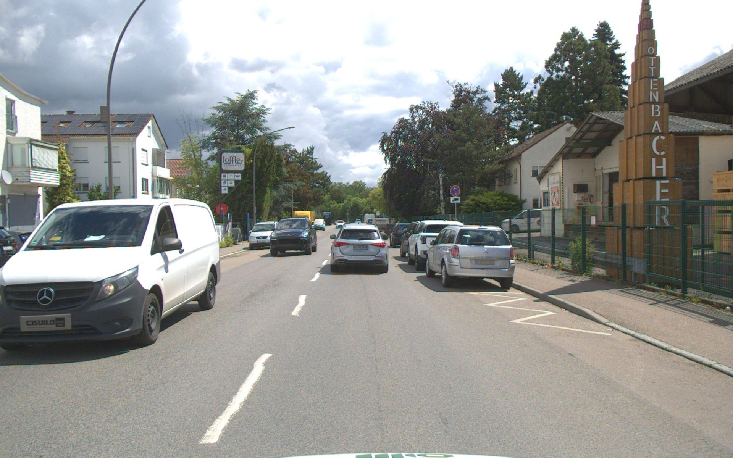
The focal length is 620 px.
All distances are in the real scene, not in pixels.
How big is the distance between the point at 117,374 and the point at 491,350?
4321mm

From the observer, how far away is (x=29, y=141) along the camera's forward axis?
3656 cm

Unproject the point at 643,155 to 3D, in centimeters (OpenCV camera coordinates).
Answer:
(637, -156, 1452)

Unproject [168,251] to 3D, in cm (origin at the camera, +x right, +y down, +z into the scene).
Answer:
(-288, 36, 869)

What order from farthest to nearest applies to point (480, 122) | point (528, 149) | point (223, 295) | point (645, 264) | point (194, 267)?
point (480, 122), point (528, 149), point (645, 264), point (223, 295), point (194, 267)

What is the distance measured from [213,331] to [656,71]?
11837 mm

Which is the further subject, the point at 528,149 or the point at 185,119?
the point at 185,119

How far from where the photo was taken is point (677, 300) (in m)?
11.1

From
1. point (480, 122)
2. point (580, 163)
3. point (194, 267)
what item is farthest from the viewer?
point (480, 122)

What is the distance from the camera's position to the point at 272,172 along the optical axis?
2169 inches

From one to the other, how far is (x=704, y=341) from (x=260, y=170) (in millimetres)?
50686

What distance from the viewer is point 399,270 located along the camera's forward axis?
19.9 m

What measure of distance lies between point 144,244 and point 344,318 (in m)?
3.33

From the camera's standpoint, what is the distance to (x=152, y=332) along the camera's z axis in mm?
8251

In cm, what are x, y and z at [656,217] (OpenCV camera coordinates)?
(620, -16, 1348)

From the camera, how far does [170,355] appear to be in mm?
7128

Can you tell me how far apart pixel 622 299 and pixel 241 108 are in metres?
53.4

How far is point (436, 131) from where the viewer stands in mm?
65758

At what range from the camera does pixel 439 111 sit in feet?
222

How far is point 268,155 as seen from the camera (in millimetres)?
55389

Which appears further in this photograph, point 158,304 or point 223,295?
point 223,295

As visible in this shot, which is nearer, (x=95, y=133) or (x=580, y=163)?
(x=580, y=163)

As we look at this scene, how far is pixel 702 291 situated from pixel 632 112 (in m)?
5.45
